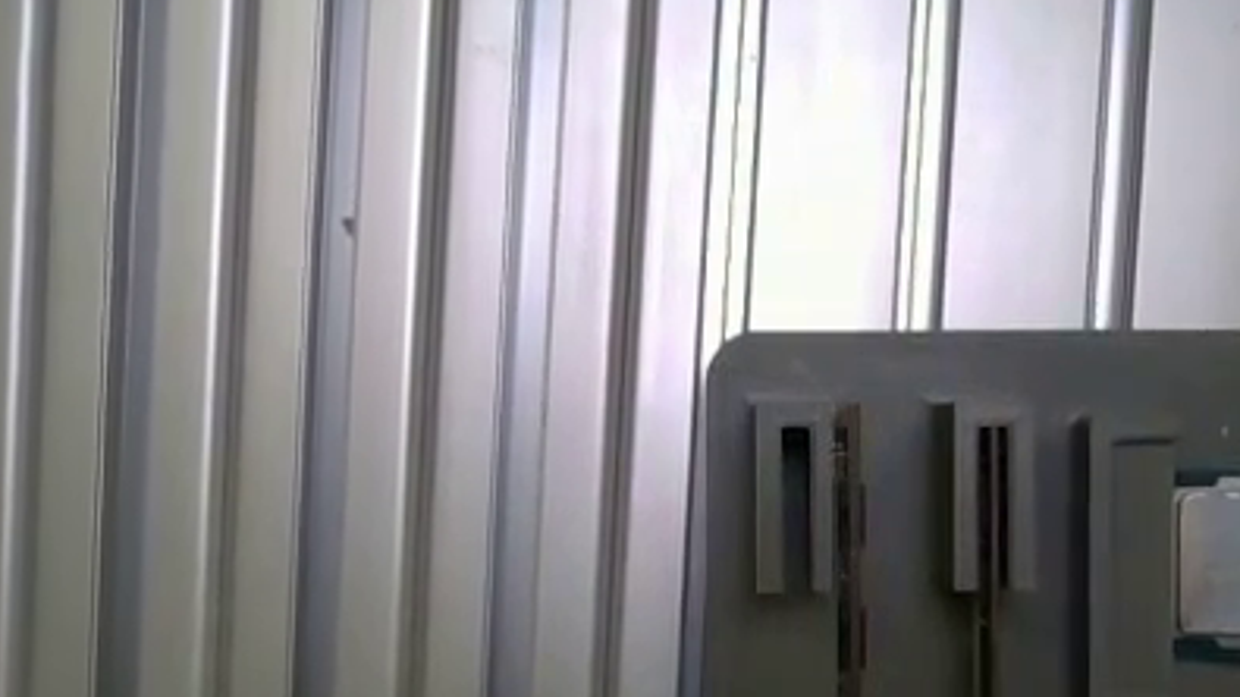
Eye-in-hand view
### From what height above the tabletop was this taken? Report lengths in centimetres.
24.8

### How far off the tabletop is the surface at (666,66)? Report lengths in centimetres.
0.0

